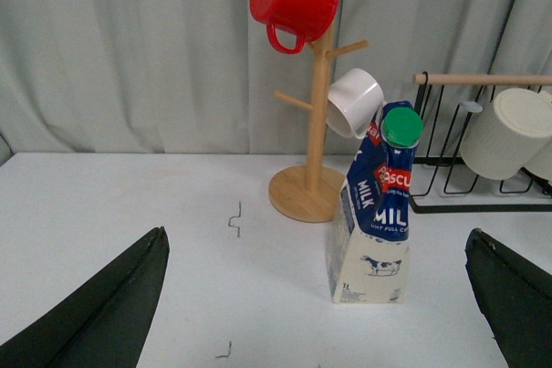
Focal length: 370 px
- Which way to the milk at [377, 217] from the tool tip, left or right?
A. left B. right
- B.
- fingertips to the milk at [377, 217], forward component along the gripper's axis only?
A. 8 cm B. 16 cm
- B.
